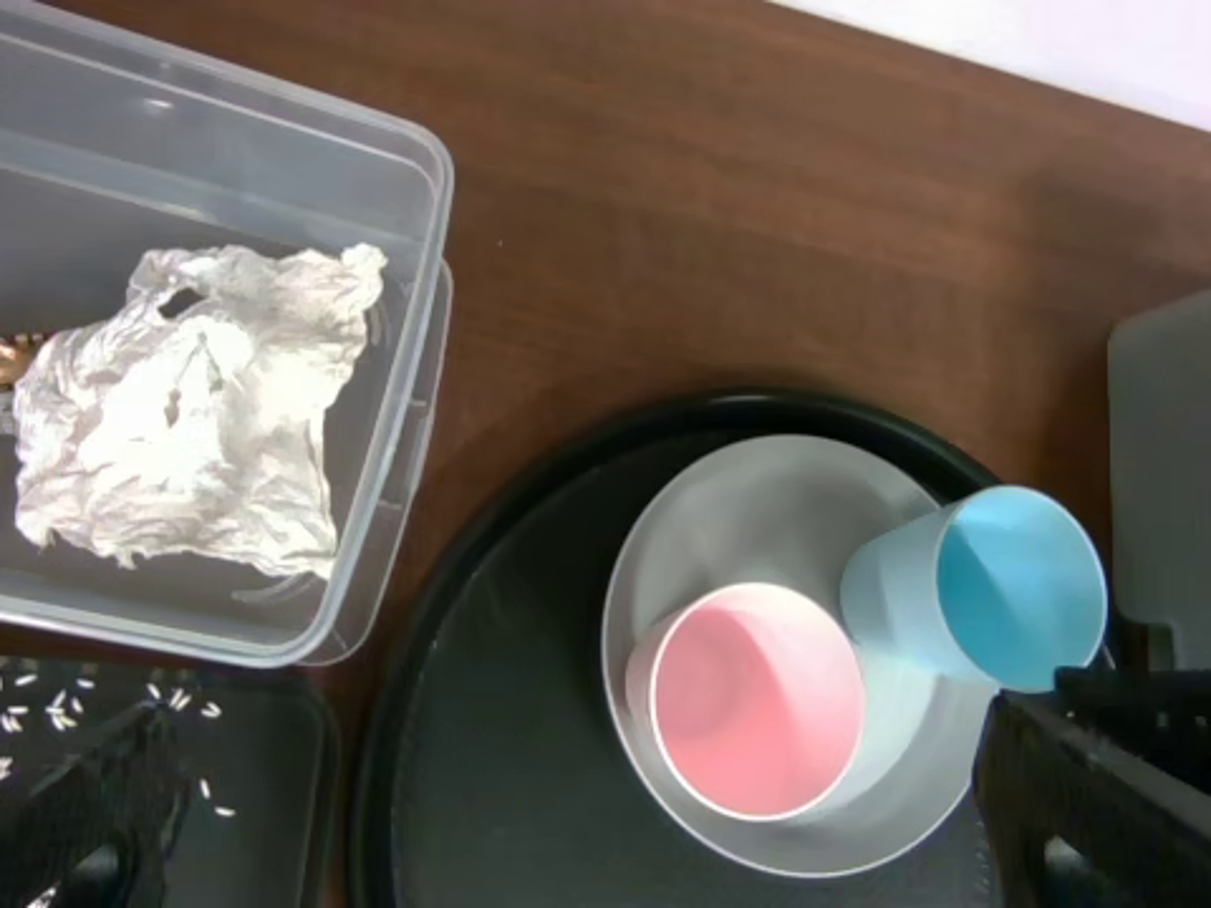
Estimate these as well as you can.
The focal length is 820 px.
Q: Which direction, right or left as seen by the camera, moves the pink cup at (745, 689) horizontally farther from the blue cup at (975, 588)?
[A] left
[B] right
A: [A] left
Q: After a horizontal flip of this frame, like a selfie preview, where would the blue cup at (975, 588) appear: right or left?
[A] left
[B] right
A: [A] left
